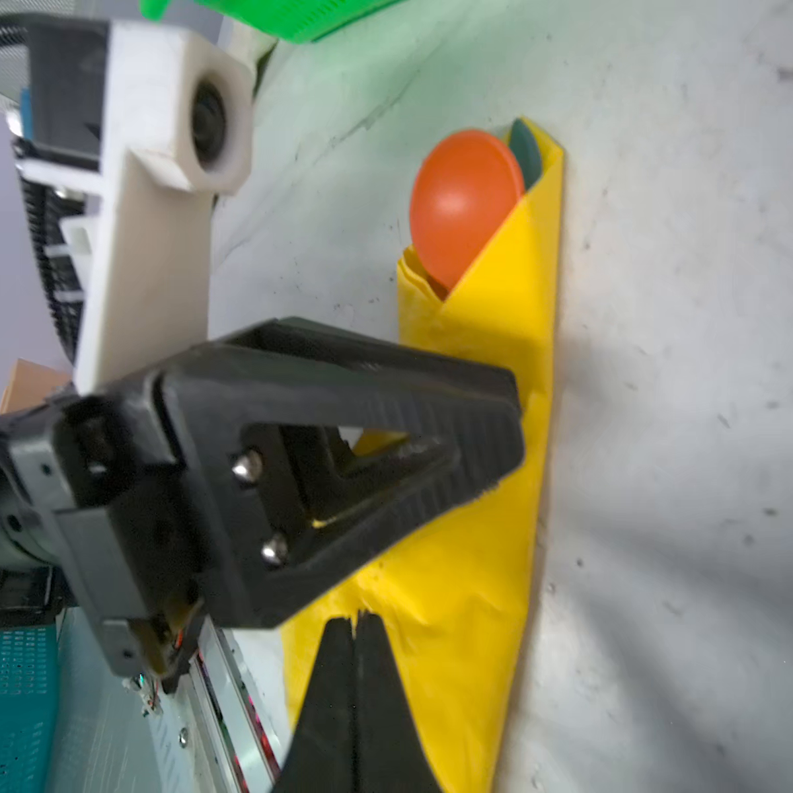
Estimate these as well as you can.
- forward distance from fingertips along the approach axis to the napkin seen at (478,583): 1 inch
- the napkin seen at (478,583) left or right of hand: Right
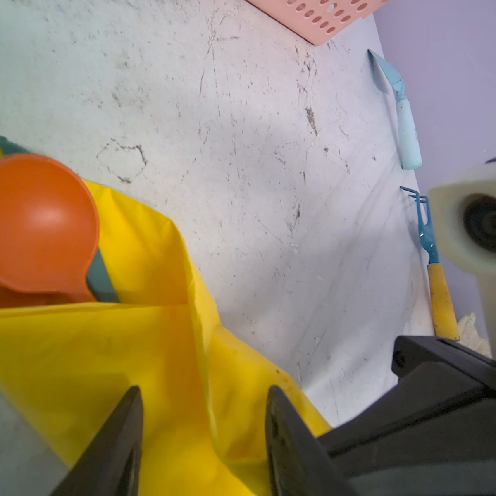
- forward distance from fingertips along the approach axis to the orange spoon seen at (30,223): 1 inch
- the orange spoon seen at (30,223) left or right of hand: Left
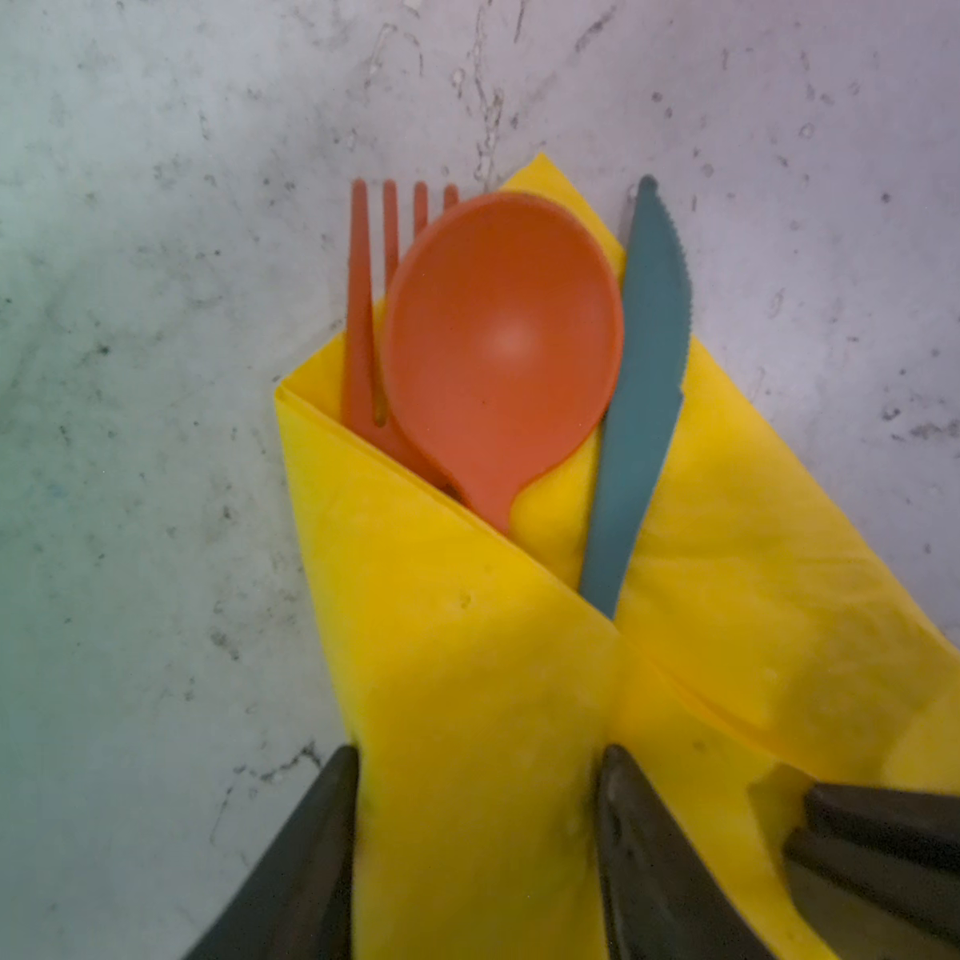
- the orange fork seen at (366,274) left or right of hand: Left
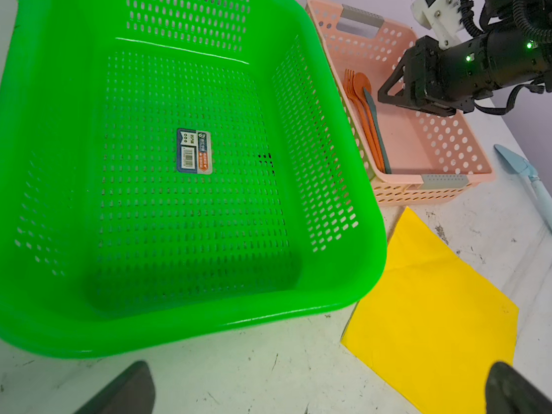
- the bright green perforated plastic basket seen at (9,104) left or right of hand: Left
